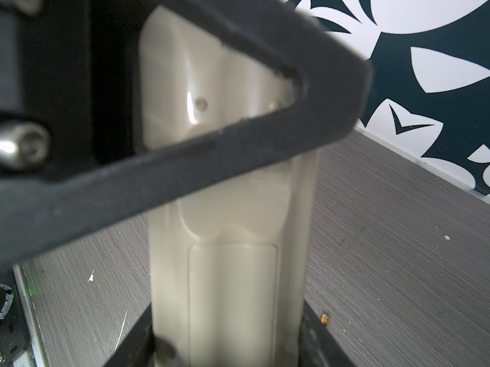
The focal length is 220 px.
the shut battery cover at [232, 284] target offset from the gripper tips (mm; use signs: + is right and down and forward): (2, -36, -20)
